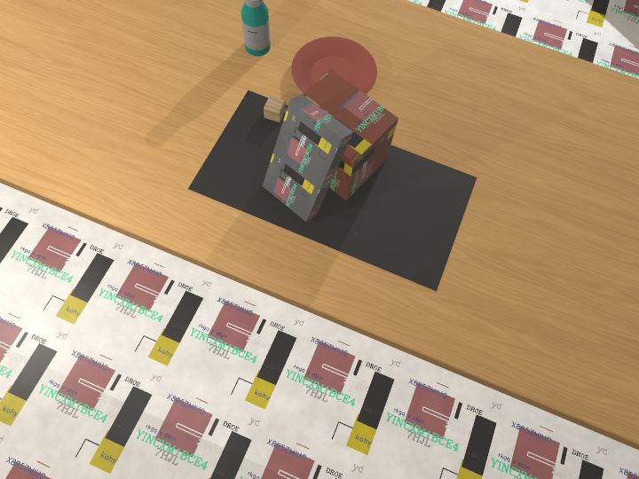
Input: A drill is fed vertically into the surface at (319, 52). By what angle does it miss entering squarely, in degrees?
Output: Roughly 26°.
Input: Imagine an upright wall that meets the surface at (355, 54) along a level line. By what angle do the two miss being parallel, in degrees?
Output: Roughly 66°.
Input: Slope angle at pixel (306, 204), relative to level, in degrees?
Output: Roughly 67°.
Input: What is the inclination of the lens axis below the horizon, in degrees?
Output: Roughly 66°.
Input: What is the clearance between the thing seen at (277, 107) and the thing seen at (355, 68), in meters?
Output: Roughly 0.039 m.
